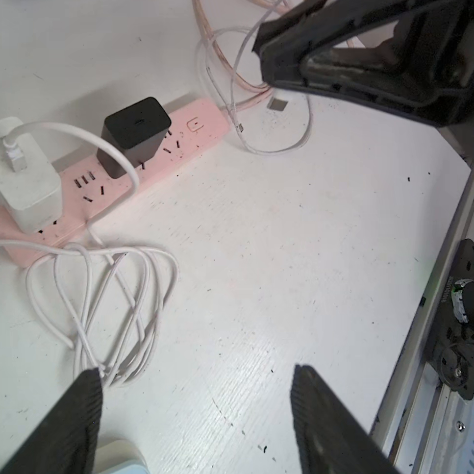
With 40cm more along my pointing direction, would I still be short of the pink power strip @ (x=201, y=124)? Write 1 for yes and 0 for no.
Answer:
0
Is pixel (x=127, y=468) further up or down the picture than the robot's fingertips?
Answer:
down
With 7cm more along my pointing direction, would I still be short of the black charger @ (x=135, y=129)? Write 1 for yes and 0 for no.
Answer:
1
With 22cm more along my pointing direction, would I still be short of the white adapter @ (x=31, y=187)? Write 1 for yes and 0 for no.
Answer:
0
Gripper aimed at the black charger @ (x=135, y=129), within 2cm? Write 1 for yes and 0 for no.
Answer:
0
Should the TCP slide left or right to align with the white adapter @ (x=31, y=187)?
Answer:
left
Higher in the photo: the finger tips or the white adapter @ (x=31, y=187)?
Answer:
the white adapter @ (x=31, y=187)
